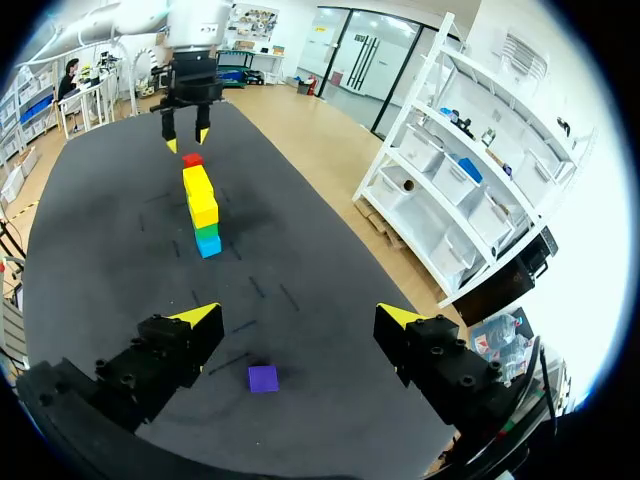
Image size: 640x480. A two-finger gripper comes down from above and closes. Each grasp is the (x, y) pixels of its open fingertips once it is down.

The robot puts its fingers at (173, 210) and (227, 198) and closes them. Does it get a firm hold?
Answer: Yes

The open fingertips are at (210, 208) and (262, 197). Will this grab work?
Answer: No

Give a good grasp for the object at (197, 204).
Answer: [[182, 208], [218, 199]]

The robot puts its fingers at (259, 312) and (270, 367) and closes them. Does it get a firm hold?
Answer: No

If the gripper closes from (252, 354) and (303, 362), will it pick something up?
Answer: No

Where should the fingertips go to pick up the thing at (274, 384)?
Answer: [[238, 379], [282, 376]]

